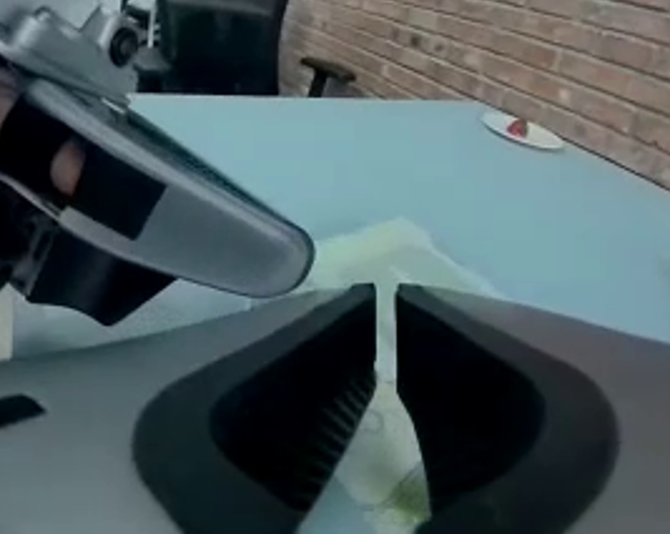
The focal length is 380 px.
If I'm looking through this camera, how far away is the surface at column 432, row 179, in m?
around 0.406 m
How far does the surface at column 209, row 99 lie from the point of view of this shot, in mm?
around 466 mm
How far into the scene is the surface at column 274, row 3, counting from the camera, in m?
around 1.110 m
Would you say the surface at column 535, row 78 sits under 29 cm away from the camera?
nope
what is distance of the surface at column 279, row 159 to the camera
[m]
around 0.378 m
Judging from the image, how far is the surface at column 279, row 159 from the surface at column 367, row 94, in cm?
around 84.1 cm
